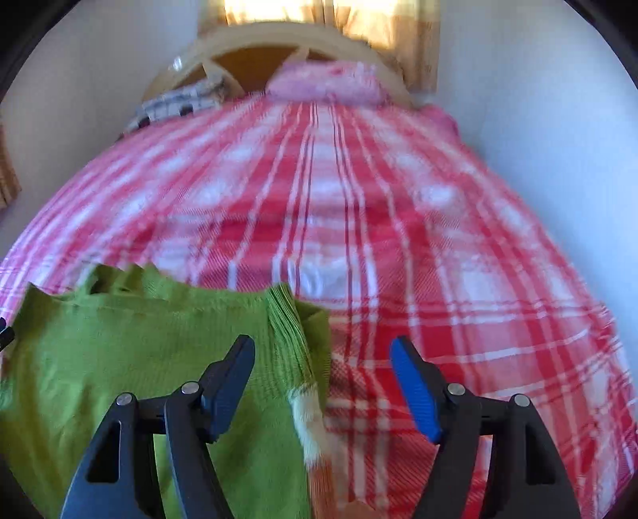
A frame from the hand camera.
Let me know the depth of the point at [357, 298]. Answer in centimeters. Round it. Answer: about 20cm
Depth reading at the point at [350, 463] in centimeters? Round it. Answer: about 12cm
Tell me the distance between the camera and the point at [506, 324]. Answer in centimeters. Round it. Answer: about 19cm
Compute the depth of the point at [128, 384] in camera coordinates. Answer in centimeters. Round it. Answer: about 12cm
